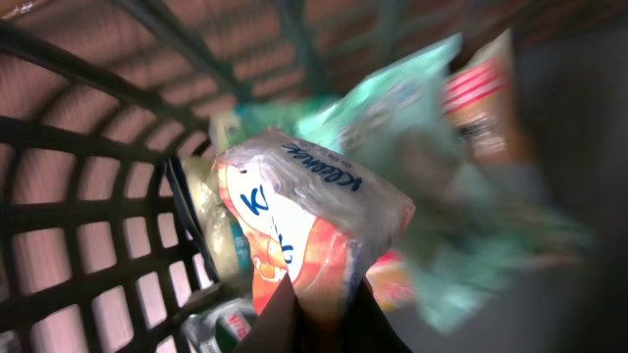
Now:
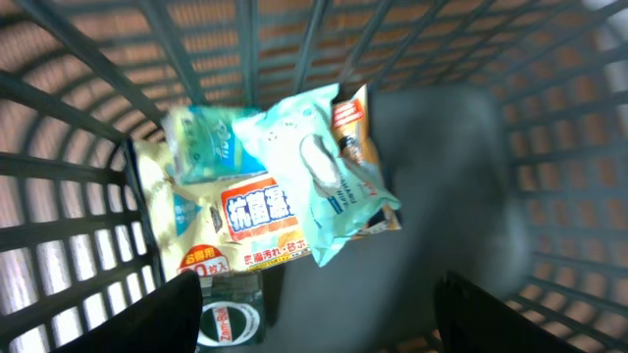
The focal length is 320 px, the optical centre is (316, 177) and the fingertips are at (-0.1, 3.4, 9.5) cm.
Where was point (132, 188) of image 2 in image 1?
[185, 216]
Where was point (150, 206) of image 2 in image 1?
[207, 237]
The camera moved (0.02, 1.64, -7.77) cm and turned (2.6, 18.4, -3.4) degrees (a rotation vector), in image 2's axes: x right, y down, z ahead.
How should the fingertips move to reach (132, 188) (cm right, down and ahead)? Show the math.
Match in image 1: (185, 216)
Lens distortion: small
Without the rotation = (185, 216) rotated by (-2.6, -18.4, 3.4) degrees = (36, 228)
Shift in x = 36 - 132 = -96 px
Pixels from centre = 36 - 316 = -280 px
Depth = (focal length * move right - pixels from centre * move ahead) / shift = (320 * 0.02 - (-280) * (-7.77)) / (-96) = (6.4 - 2175.6) / (-96) = -2169.2 / (-96) = 22.6 cm
Right of the camera = (x - centre x) * depth / focal length = (132 - 316) * 22.6 / 320 = -13.0 cm
Down from the camera = (y - centre y) * depth / focal length = (188 - 177) * 22.6 / 320 = 0.8 cm
Offset = (right, down, depth) - fingertips = (-13.0, 0.8, 22.6) - (-0.1, 3.4, 9.5) = (-12.9, -2.6, 13.1) cm
Between the fingers? no
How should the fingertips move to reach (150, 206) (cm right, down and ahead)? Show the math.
Match in image 1: (207, 237)
Lens distortion: small
Without the rotation = (207, 237) rotated by (-2.6, -18.4, 3.4) degrees = (66, 254)
Shift in x = 66 - 150 = -84 px
Pixels from centre = 66 - 316 = -250 px
Depth = (focal length * move right - pixels from centre * move ahead) / shift = (320 * 0.02 - (-250) * (-7.77)) / (-84) = (6.4 - 1942.5) / (-84) = -1936.1 / (-84) = 23.0 cm
Right of the camera = (x - centre x) * depth / focal length = (150 - 316) * 23.0 / 320 = -11.9 cm
Down from the camera = (y - centre y) * depth / focal length = (206 - 177) * 23.0 / 320 = 2.1 cm
Offset = (right, down, depth) - fingertips = (-11.9, 2.1, 23.0) - (-0.1, 3.4, 9.5) = (-11.8, -1.3, 13.5) cm
Between the fingers? no
